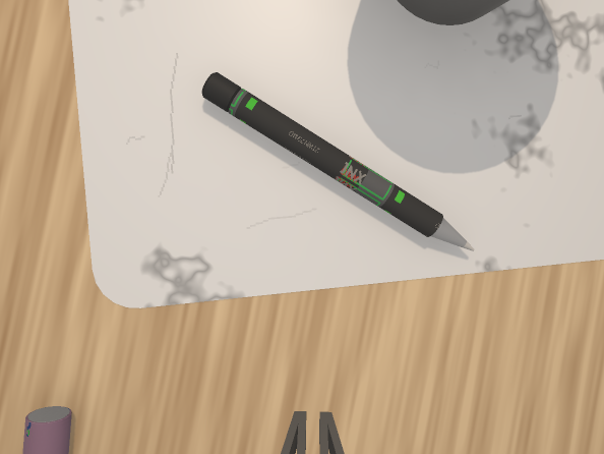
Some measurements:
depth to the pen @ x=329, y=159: 16 centimeters.
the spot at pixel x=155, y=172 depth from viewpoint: 17 centimeters.
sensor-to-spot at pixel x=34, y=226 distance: 16 centimeters.
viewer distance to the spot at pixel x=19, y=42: 16 centimeters.
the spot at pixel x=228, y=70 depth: 17 centimeters.
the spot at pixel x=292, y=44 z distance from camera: 17 centimeters.
